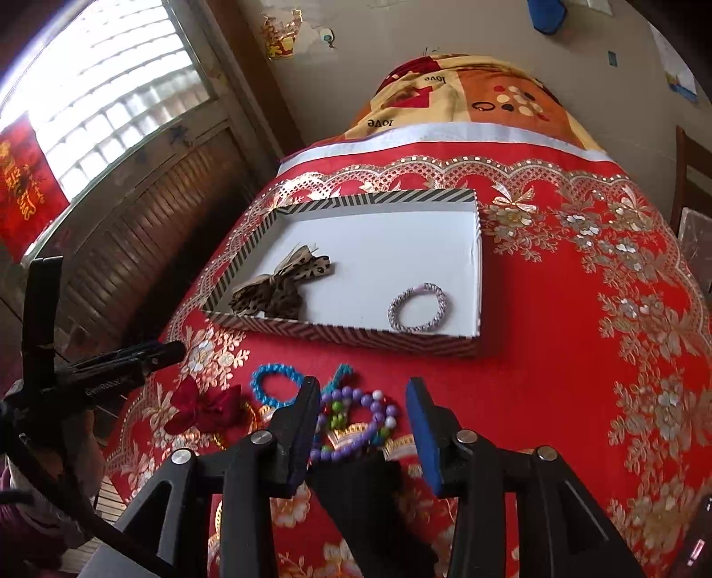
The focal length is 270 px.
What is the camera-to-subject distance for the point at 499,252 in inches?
11.10

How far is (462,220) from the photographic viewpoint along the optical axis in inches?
12.86

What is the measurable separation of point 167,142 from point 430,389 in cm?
70.1

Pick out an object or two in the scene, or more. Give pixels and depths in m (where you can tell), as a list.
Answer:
- folded patterned blanket (467, 98): 0.418 m
- purple bead bracelet (356, 422)
- cloth-covered table (579, 355): 0.186 m
- silver sparkly ring bracelet (417, 307)
- blue bead bracelet (276, 384)
- striped shallow box (347, 331): 0.237 m

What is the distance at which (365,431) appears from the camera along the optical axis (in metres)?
0.199

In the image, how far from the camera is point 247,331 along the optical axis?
32.5 centimetres

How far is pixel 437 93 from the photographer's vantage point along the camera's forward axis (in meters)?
0.424

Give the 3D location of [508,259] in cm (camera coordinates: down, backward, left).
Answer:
(-6.3, -27.3, -16.9)

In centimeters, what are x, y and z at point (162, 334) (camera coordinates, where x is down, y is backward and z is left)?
(3.3, -39.2, 34.2)

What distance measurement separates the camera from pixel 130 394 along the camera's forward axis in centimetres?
33.3

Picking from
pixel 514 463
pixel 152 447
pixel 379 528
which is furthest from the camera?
pixel 152 447

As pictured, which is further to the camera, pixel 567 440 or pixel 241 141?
pixel 241 141

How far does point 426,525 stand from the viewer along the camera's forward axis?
15.2cm

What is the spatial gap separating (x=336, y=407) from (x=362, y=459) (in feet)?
0.197

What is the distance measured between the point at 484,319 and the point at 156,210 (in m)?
0.644

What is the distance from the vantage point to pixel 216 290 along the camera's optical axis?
13.54 inches

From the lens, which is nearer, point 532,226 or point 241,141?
point 532,226

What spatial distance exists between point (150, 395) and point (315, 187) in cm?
45.9
